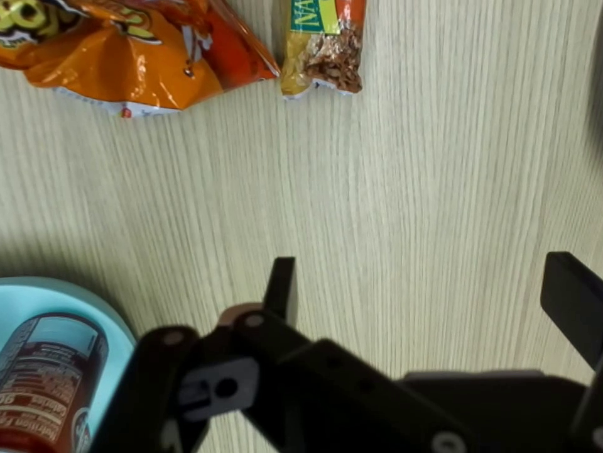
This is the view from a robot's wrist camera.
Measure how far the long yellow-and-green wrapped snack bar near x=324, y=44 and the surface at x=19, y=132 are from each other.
16.8 centimetres
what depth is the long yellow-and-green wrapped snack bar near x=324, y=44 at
22.9 centimetres
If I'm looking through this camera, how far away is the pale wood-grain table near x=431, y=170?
29.4 centimetres
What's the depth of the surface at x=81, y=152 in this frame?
26.5 centimetres
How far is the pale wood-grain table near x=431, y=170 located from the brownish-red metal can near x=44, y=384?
24.9 centimetres
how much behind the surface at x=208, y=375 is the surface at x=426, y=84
15.5 centimetres
